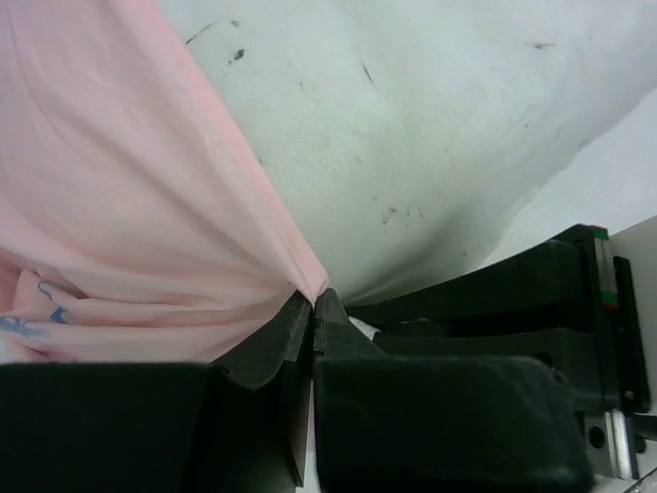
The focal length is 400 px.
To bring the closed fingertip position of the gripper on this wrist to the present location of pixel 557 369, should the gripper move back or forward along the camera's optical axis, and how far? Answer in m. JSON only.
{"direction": "back", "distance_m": 0.038}

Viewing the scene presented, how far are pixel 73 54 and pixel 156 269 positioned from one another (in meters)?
0.083

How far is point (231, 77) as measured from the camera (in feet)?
0.532

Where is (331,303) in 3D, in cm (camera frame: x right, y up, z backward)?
(0.0, -1.6, -12.4)

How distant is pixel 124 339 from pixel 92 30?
4.52 inches

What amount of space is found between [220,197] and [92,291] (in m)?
0.060

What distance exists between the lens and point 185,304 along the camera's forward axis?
158 millimetres

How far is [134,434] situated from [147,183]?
13.5 centimetres

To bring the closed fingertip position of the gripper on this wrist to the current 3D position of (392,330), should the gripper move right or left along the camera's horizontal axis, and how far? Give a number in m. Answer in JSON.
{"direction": "right", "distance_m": 0.031}

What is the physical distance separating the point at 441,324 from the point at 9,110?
0.178 meters

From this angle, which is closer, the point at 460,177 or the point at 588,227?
the point at 588,227

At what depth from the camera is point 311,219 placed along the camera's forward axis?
0.176m

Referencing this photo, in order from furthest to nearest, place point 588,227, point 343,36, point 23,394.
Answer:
point 343,36 > point 588,227 > point 23,394

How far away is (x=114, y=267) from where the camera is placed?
15.0cm

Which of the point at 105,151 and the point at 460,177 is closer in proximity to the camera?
the point at 105,151

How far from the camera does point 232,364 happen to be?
79 millimetres

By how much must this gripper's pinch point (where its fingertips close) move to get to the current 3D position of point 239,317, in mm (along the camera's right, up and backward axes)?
(-31, -10, -14)

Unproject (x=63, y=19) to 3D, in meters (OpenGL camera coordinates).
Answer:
(-0.098, 0.085, -0.144)

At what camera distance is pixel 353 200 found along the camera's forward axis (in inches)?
7.23

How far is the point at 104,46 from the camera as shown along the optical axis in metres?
0.145

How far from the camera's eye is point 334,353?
0.085 meters

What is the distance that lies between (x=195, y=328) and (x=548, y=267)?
5.12 inches

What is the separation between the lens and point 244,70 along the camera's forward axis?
0.538ft

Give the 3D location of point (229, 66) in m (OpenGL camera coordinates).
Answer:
(-0.041, 0.076, -0.162)

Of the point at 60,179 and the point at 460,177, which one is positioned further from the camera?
the point at 460,177

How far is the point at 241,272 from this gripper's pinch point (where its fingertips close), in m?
0.030

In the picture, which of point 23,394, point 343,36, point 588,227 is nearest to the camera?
point 23,394
